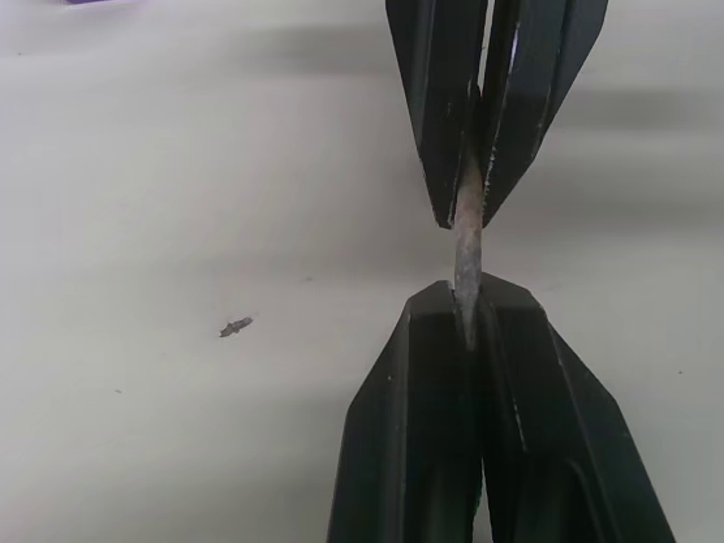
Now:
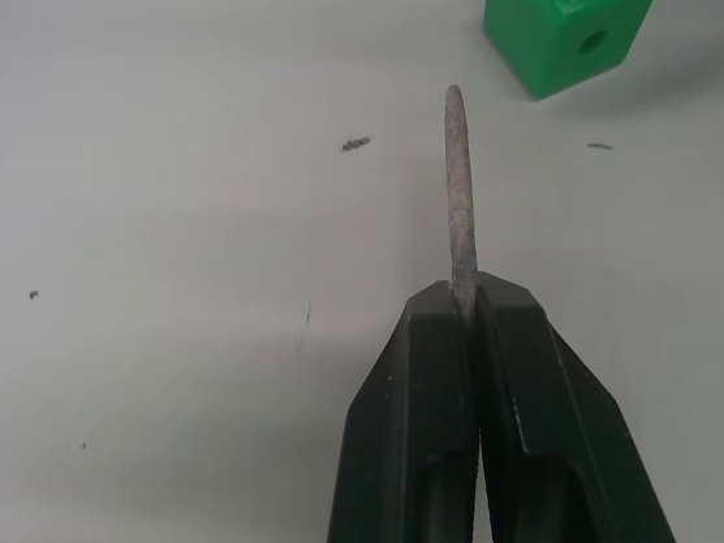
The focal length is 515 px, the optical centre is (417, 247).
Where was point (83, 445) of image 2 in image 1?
out of view
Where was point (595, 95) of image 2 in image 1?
hidden
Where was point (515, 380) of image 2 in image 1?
on the gripper
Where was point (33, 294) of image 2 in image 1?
out of view
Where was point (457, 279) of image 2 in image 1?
on the gripper
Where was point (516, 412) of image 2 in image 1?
on the gripper
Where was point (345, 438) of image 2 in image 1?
on the gripper
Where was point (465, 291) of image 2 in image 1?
on the gripper
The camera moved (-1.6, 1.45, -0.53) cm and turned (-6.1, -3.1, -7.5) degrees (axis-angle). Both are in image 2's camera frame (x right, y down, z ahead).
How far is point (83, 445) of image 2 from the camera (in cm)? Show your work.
Match in image 1: out of view, so can't triangulate
Depth by eye ~ 12.2 cm
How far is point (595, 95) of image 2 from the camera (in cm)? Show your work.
Match in image 1: hidden, so can't triangulate
Depth by eye ~ 15.2 cm
